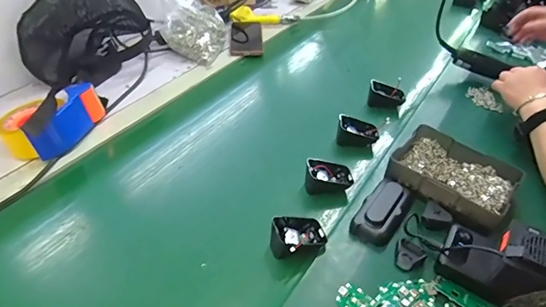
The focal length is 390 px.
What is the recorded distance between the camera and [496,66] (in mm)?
768

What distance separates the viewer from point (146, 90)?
77.4cm

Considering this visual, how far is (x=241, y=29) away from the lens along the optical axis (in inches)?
42.14

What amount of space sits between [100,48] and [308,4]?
60.9cm

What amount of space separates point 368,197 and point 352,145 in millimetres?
151

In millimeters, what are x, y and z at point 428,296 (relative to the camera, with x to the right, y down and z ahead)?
(175, 161, 436)

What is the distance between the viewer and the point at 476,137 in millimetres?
709

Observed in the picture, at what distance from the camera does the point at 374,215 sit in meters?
0.491

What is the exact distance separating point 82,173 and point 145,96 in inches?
7.40

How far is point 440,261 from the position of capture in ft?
1.492

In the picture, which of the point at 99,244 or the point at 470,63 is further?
the point at 470,63

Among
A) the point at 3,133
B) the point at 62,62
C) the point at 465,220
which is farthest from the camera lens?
the point at 62,62

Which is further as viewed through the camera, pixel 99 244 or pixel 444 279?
pixel 99 244

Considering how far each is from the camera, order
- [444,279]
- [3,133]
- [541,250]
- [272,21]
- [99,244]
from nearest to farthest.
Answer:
[541,250] → [444,279] → [3,133] → [99,244] → [272,21]

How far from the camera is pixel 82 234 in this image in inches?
20.04

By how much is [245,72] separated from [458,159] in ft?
1.643

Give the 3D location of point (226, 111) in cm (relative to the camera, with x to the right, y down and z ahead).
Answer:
(-8.7, -7.7, 71.9)

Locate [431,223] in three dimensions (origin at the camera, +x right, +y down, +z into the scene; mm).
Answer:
(212, 93, 517)

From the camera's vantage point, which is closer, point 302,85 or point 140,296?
point 140,296

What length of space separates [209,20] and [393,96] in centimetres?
44.6

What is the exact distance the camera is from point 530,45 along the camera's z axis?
34.93 inches

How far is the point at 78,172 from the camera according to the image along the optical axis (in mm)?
665

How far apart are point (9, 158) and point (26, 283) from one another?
19.7 centimetres
